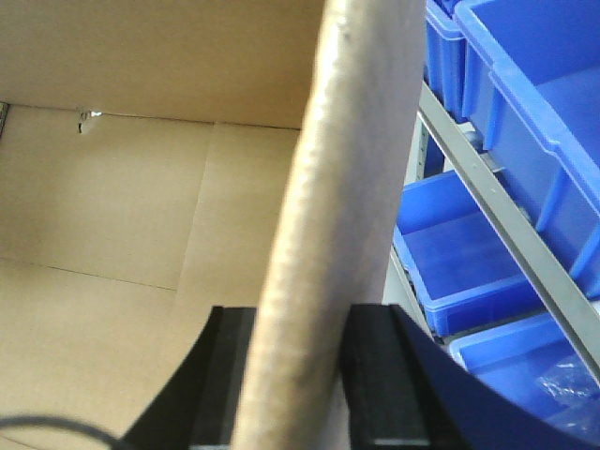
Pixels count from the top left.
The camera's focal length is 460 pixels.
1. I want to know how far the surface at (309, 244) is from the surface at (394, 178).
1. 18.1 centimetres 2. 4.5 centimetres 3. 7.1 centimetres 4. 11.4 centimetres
3
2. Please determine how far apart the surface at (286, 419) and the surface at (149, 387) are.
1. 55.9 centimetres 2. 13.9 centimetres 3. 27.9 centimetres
3
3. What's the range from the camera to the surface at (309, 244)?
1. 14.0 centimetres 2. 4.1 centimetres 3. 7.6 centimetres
3
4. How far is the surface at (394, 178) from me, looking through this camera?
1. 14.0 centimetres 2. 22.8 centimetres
1
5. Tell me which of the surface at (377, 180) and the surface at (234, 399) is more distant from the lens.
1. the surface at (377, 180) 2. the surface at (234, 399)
1
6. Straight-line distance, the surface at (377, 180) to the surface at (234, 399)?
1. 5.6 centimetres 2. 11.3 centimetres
1
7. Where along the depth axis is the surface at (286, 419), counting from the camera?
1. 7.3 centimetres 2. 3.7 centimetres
1
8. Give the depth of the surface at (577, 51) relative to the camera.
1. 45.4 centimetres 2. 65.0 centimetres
2
